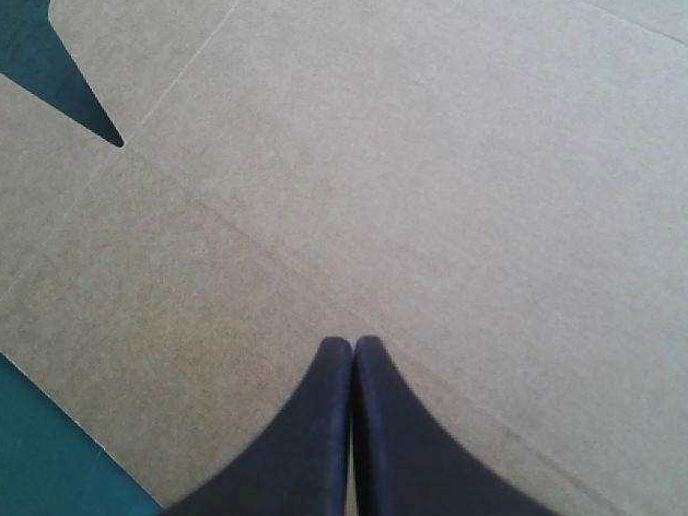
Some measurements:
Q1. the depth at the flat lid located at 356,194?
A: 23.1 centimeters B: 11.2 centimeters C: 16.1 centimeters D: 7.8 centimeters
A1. A

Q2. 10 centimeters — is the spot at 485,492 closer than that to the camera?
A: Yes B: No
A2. A

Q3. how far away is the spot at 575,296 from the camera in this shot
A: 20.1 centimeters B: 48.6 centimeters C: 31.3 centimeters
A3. A

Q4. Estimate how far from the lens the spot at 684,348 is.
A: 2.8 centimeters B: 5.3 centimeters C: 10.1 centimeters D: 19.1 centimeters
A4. D

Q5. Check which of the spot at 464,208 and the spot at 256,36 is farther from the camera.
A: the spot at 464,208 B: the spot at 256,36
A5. B

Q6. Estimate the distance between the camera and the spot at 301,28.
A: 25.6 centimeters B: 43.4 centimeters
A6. A

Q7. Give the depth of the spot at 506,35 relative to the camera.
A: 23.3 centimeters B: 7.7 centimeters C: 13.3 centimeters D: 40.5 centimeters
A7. A

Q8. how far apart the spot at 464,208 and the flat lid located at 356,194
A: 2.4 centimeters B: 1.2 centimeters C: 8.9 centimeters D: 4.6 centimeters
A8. D

